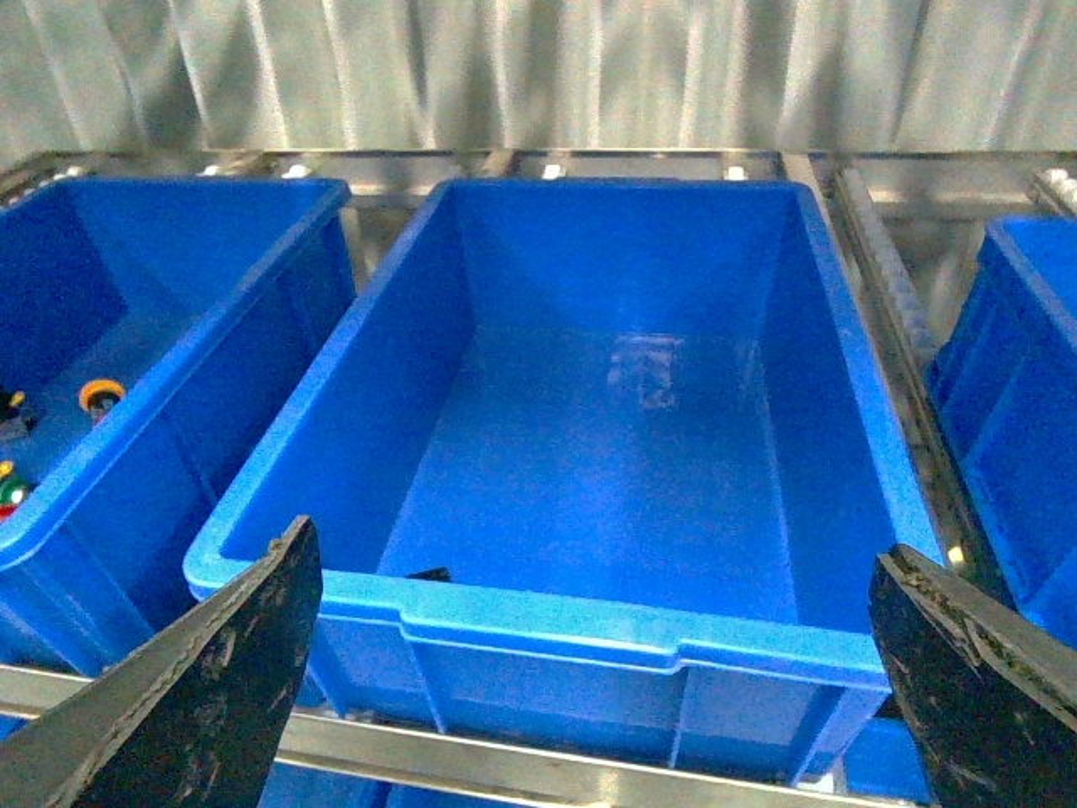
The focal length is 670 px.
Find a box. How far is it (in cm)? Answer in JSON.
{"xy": [557, 615], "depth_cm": 28.8}
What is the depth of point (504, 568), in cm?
51.7
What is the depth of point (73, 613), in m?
0.376
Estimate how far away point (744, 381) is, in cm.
68.8
